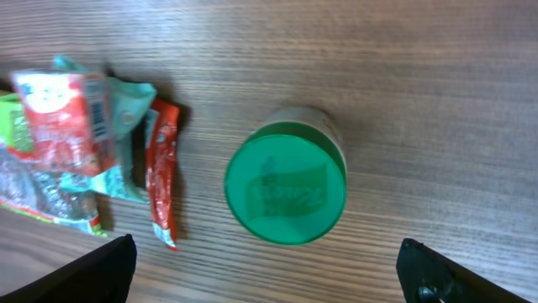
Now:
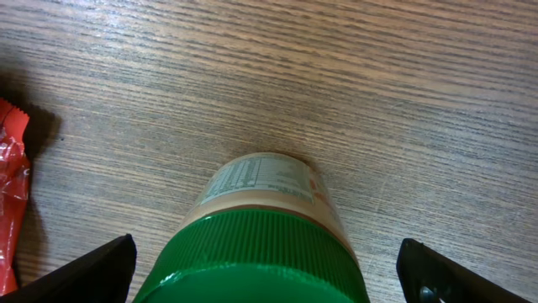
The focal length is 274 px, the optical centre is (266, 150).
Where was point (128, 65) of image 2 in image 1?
[228, 70]
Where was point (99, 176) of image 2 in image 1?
[215, 141]
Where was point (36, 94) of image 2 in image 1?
[177, 95]
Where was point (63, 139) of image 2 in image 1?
[193, 120]
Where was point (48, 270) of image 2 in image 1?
[188, 206]
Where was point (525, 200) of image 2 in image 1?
[518, 125]
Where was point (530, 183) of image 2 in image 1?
[520, 110]
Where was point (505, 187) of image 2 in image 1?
[499, 116]
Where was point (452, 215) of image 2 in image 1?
[459, 142]
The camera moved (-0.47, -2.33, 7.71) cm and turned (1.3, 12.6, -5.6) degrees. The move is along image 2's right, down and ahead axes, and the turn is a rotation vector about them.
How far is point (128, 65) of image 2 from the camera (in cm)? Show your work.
Match in image 1: (228, 70)
Lens distortion: small
Without the rotation = (228, 70) rotated by (-1.3, -12.6, 5.6) degrees = (172, 66)
Shift in x = 172 - 128 = 44 px
Pixels from centre = 172 - 266 = -94 px
Depth = (focal length * move right - pixels from centre * move ahead) / shift = (274 * (-0.47) - (-94) * 7.71) / 44 = (-128.78 - (-724.74)) / 44 = 595.96 / 44 = 13.5 cm
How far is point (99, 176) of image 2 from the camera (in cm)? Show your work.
Match in image 1: (215, 141)
Lens distortion: small
Without the rotation = (215, 141) rotated by (-1.3, -12.6, 5.6) degrees = (150, 138)
Shift in x = 150 - 99 = 51 px
Pixels from centre = 150 - 266 = -116 px
Depth = (focal length * move right - pixels from centre * move ahead) / shift = (274 * (-0.47) - (-116) * 7.71) / 51 = (-128.78 - (-894.36)) / 51 = 765.58 / 51 = 15.0 cm
